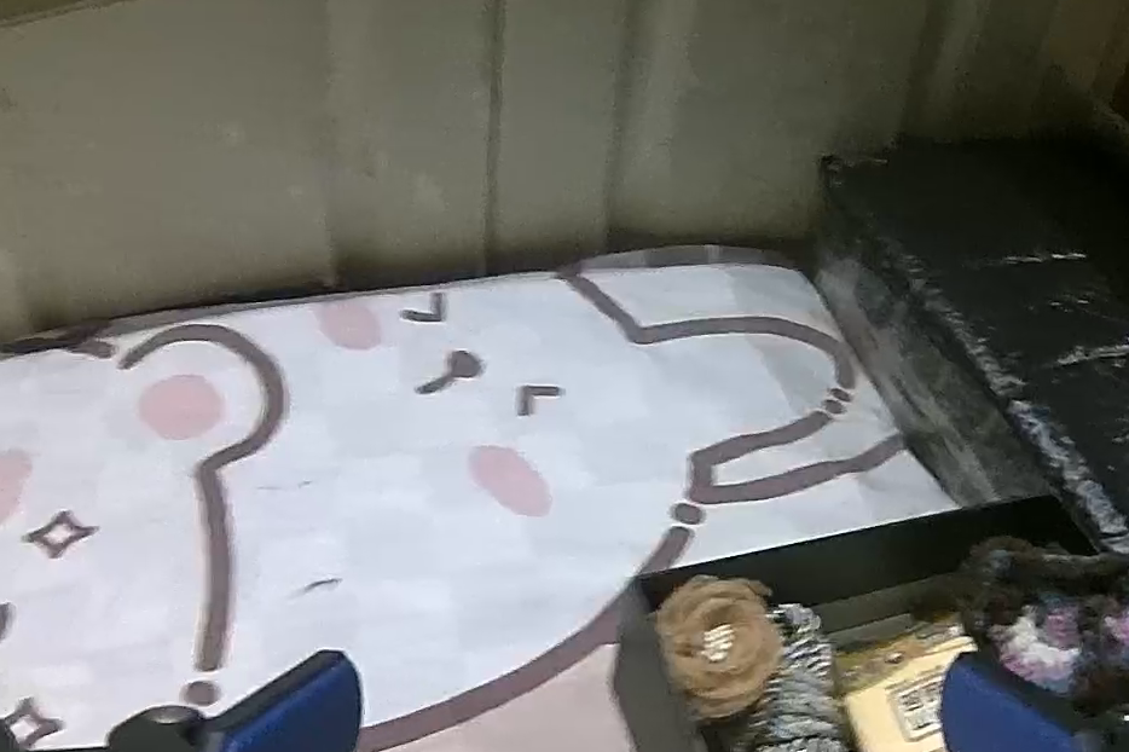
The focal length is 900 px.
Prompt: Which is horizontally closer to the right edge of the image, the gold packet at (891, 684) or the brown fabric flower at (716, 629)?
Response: The gold packet

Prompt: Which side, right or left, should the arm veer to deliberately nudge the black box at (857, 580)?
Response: Right

